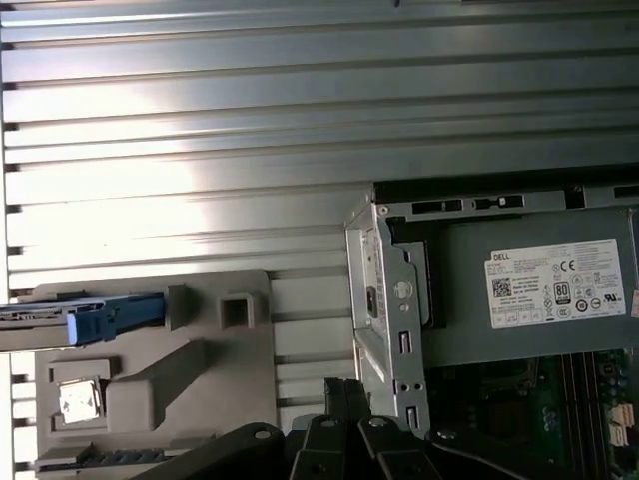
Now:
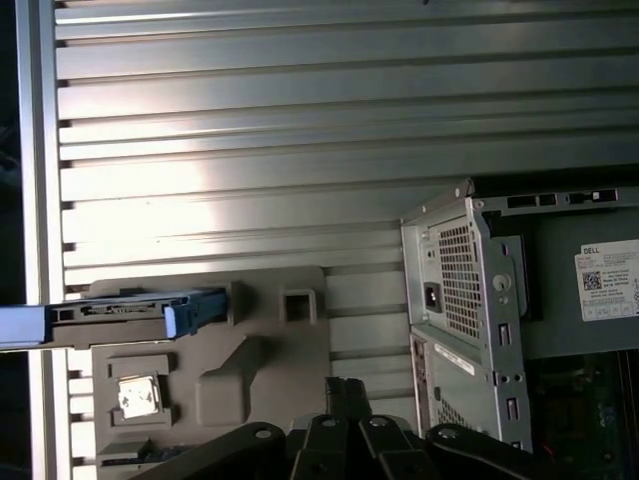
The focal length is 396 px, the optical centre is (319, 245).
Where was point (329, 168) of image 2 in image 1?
[275, 172]
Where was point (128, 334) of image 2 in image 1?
[33, 341]
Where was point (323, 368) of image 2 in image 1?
[267, 372]
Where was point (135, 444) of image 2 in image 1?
[75, 449]
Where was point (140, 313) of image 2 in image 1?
[47, 319]
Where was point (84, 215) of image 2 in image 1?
[31, 219]
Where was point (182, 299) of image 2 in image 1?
[96, 305]
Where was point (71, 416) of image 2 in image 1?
[14, 421]
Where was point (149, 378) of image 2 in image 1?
[90, 382]
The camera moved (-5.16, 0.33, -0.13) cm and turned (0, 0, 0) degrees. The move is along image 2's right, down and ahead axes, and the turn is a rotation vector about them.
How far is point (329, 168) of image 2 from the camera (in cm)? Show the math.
In image 1: (275, 172)
Lens distortion: small
Corrected for the turn = (275, 172) rotated by (0, 0, 0) degrees = (275, 172)
Shift in x = 275 − 329 = -54 px
Pixels from centre = 275 − 319 = -44 px
Depth = (focal length × move right − pixels from centre × move ahead) ÷ shift = (396 × (-5.16) − (-44) × (-0.13)) ÷ (-54) = (-2043.36 − 5.72) ÷ (-54) = -2049.08 ÷ (-54) = 37.9 cm
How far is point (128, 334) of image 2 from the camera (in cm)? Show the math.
In image 1: (33, 341)
Lens distortion: small
Corrected for the turn = (33, 341) rotated by (0, 0, 0) degrees = (33, 341)
Shift in x = 33 − 128 = -95 px
Pixels from centre = 33 − 319 = -286 px
Depth = (focal length × move right − pixels from centre × move ahead) ÷ shift = (396 × (-5.16) − (-286) × (-0.13)) ÷ (-95) = (-2043.36 − 37.18) ÷ (-95) = -2080.54 ÷ (-95) = 21.9 cm
